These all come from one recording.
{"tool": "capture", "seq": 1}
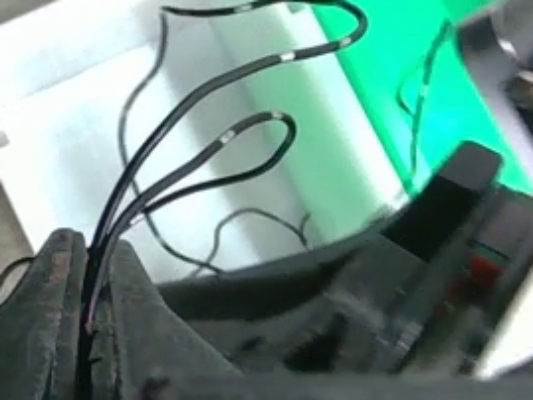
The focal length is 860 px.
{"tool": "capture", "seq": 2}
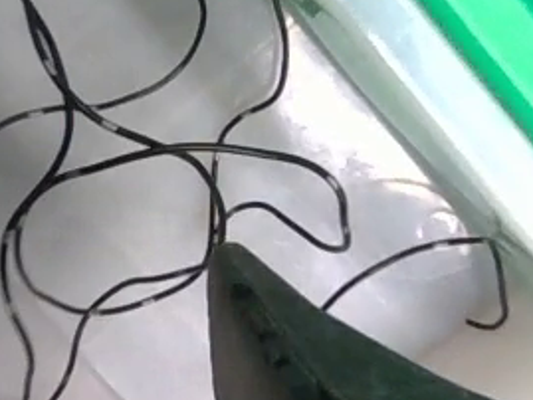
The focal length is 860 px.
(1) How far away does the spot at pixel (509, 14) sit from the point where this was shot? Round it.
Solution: 13 centimeters.
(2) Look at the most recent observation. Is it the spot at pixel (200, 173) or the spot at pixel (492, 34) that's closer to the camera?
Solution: The spot at pixel (492, 34).
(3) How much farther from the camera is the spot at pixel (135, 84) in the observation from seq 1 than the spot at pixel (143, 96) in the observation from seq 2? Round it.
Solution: 16 centimeters.
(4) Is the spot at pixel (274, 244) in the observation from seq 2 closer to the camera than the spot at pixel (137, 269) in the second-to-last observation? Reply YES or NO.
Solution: NO.
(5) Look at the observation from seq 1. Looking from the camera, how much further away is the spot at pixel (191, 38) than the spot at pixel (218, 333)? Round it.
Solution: 15 centimeters.
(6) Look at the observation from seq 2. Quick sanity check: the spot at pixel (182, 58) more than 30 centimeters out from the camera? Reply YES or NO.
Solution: NO.
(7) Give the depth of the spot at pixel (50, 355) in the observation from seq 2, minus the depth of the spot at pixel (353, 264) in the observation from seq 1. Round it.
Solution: 3 centimeters.
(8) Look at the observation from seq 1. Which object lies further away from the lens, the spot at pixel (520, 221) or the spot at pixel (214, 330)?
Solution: The spot at pixel (214, 330).
